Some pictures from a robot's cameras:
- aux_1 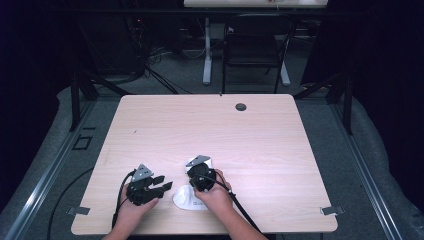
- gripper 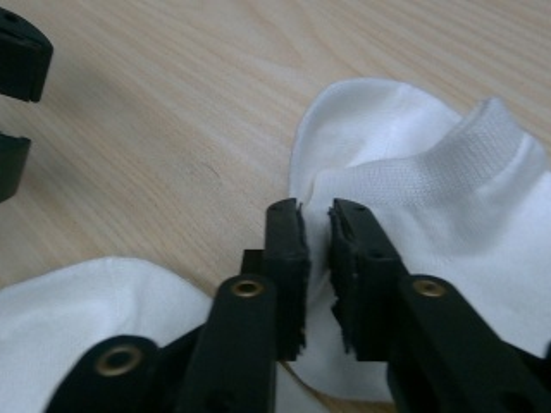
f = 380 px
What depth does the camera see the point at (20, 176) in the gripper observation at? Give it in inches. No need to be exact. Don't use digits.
Four inches
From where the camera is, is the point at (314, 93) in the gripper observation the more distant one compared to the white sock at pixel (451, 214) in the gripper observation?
Yes
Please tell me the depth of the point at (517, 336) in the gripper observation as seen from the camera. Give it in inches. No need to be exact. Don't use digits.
Three inches
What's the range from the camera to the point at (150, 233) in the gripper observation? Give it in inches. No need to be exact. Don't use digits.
Five inches
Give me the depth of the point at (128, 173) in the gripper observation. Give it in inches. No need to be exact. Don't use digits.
Five inches
